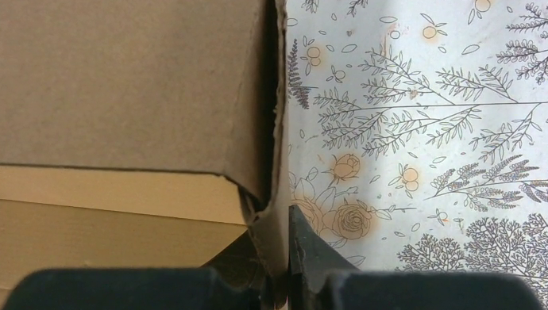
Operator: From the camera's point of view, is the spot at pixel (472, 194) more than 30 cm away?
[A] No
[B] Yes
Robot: [A] No
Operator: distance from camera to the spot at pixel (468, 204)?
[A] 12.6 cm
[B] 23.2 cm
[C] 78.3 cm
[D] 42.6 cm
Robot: [B] 23.2 cm
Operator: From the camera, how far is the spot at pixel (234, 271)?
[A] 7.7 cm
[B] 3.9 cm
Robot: [A] 7.7 cm
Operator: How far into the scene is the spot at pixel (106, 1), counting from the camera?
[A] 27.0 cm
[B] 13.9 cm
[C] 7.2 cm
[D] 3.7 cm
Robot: [C] 7.2 cm
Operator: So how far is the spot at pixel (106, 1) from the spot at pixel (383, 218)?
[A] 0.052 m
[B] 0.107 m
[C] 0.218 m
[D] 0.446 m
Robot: [C] 0.218 m
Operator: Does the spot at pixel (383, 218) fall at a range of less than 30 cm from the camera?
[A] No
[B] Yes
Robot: [B] Yes
